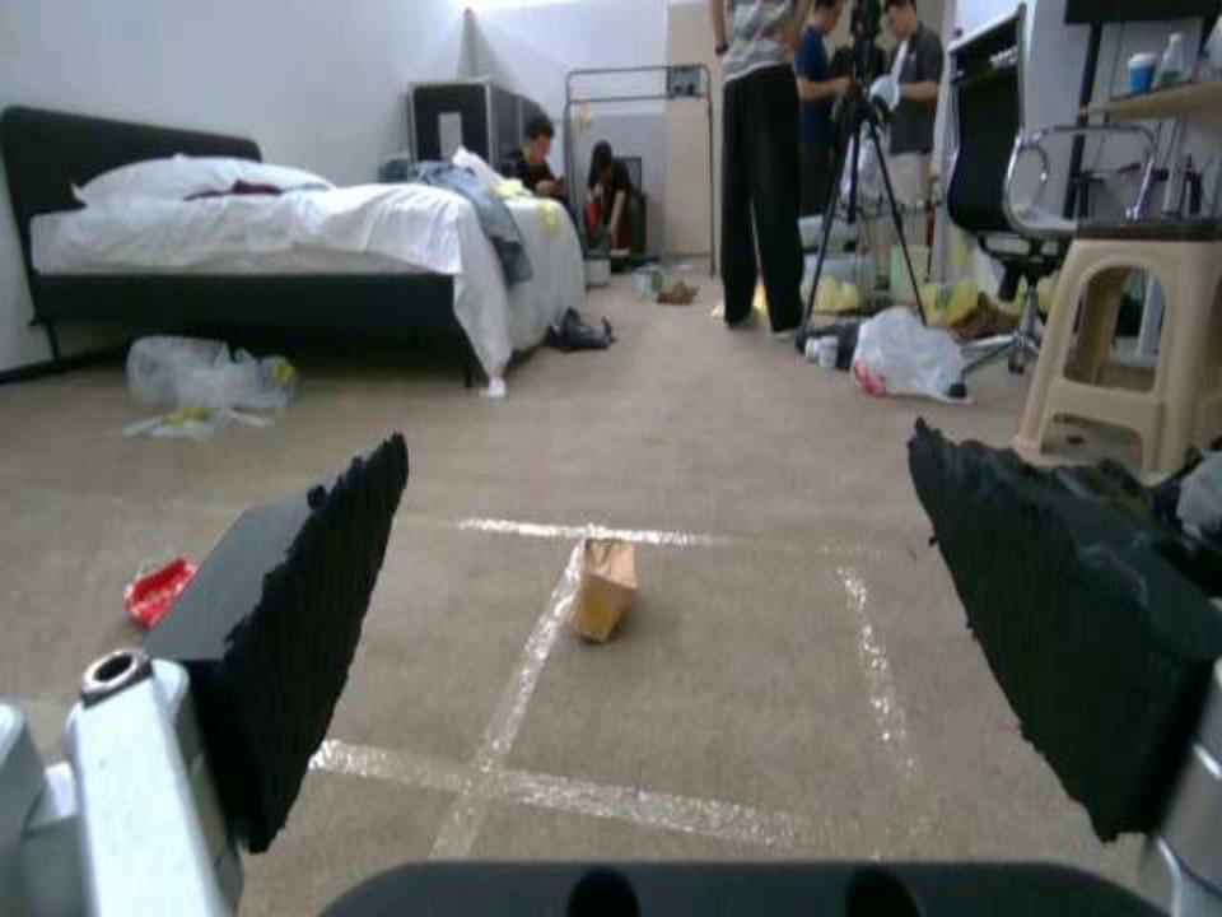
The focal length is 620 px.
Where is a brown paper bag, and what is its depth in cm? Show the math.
Location: (605, 596)
Edges: (579, 585), (634, 596)
Size in the image = sqrt((634 - 579)^2 + (596 - 585)^2) = 56 px
Real size ≈ 8.8 cm
Depth = focal length * real size / size in the image = 620 * 8.8 / 56 = 97.4 cm
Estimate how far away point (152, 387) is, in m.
2.12
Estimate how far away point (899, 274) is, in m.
4.18
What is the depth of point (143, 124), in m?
3.00
